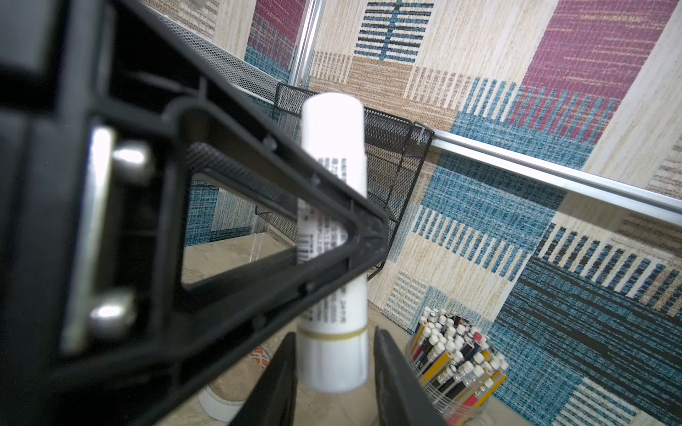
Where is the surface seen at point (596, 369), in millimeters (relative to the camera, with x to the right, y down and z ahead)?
(428, 246, 396)

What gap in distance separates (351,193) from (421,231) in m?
0.500

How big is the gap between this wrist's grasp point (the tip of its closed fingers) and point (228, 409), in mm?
260

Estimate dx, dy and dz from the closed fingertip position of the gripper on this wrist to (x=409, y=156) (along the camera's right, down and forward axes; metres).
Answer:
(0.144, -0.150, 0.384)

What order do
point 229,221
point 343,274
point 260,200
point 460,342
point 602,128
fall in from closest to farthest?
point 343,274 < point 260,200 < point 460,342 < point 602,128 < point 229,221

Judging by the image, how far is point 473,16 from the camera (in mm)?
446

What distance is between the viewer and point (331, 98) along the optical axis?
0.263 ft

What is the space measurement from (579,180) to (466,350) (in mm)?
324

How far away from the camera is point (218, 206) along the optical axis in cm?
63.5

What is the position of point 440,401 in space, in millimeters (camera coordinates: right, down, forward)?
(92, 160, 214)

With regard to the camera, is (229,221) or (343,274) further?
(229,221)

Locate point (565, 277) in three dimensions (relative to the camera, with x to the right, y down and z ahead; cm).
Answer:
(39.2, 10.8, 41.2)

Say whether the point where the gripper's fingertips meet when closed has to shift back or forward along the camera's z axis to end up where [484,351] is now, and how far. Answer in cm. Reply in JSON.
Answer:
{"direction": "forward", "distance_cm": 12.5}

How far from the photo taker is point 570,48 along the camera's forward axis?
0.381 metres

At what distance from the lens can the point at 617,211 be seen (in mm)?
374

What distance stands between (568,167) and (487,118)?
14.8cm

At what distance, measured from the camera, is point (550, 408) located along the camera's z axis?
1.399ft

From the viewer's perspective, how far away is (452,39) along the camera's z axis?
1.536ft

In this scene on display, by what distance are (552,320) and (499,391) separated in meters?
0.166

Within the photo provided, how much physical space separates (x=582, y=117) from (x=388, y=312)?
0.495m

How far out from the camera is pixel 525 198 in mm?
433

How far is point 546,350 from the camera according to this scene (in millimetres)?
428

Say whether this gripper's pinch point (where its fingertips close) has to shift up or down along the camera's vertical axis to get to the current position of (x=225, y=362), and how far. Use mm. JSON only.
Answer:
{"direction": "up", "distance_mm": 24}

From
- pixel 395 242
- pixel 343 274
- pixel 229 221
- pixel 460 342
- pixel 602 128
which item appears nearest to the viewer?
pixel 343 274

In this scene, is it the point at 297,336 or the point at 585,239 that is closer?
the point at 297,336

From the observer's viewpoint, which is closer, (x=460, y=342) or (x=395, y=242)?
(x=460, y=342)

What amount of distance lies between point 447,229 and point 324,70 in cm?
48.2
